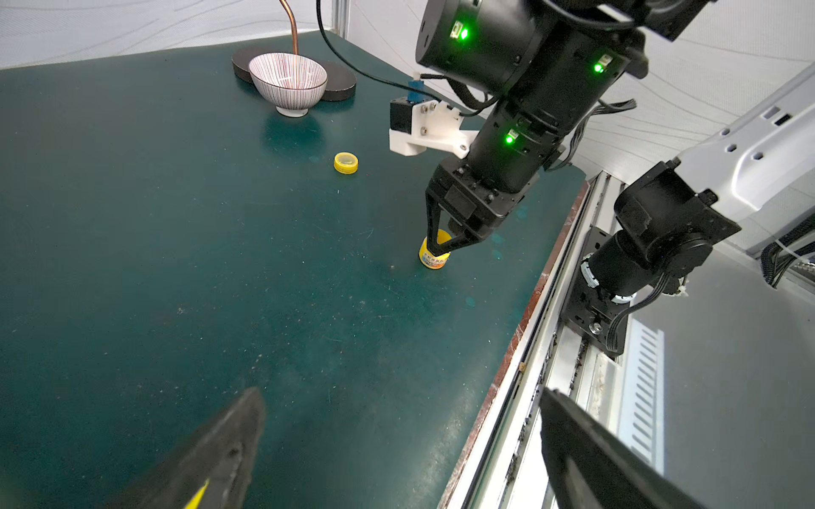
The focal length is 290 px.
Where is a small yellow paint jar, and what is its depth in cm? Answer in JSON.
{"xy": [434, 262], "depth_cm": 32.3}
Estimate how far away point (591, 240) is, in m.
0.42
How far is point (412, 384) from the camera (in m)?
0.25
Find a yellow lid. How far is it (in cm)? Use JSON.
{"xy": [346, 163], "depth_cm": 40.0}
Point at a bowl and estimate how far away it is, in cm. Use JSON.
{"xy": [290, 78], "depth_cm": 46.5}
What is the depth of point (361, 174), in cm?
40.7
